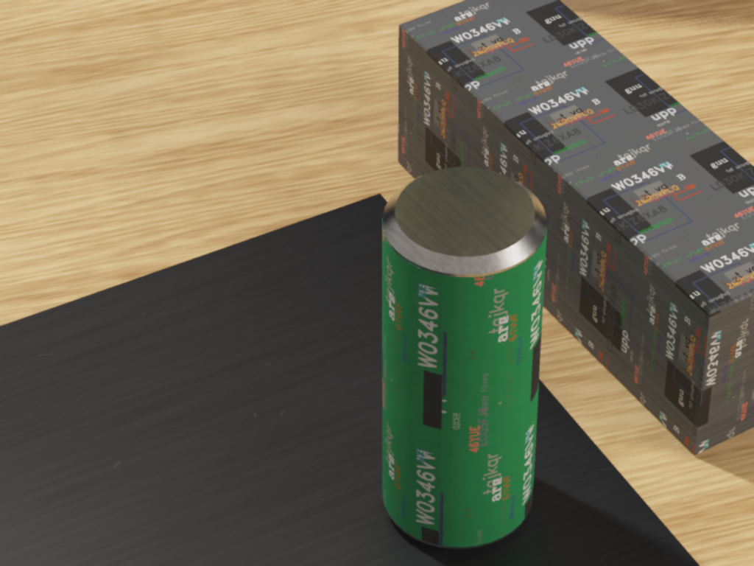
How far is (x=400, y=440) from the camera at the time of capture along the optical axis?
0.89m

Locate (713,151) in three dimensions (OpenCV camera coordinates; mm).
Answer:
(124, -48, 974)

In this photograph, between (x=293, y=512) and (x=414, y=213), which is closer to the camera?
(x=414, y=213)

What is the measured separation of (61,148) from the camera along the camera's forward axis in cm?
108.8

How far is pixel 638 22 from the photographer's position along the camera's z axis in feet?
3.79

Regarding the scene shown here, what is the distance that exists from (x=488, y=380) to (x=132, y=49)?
33.8 cm

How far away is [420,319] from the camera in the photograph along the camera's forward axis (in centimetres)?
84.9

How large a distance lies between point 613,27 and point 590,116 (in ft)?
0.56

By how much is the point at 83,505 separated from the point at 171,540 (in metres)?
0.04

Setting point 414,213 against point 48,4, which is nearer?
point 414,213

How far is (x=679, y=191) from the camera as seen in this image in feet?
3.14

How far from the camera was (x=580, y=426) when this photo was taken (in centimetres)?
96.6

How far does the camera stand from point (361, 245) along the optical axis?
1041 millimetres

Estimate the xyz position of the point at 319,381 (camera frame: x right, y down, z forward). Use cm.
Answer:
(-2.1, 3.7, 98.3)

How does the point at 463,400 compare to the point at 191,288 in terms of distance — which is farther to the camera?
the point at 191,288

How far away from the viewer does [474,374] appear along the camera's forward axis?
33.83 inches

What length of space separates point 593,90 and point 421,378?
184 mm
